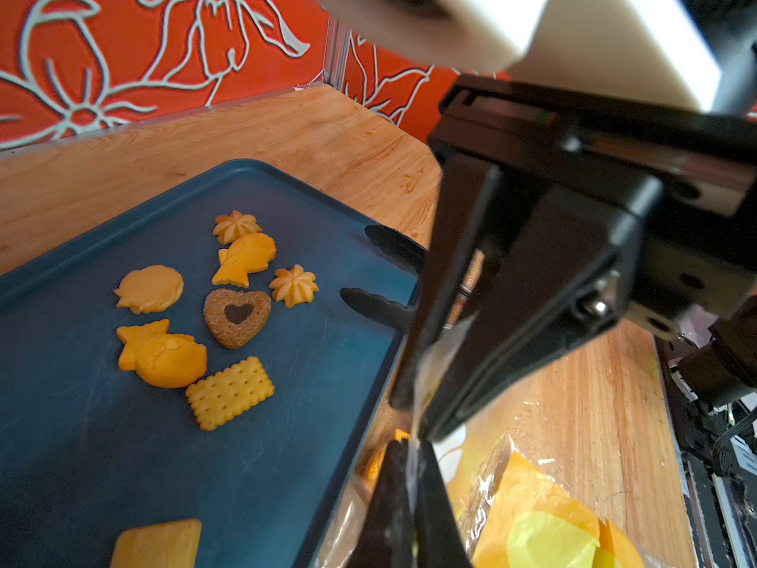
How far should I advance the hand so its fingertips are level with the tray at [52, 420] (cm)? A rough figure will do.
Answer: 7cm
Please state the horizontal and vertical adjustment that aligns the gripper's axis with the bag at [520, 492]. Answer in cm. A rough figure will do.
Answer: right by 8cm / down by 17cm
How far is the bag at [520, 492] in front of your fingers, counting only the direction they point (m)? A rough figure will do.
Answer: 0.09m
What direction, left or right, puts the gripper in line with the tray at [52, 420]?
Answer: left
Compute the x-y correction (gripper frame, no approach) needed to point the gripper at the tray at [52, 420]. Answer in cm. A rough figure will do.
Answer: left by 21cm / down by 7cm
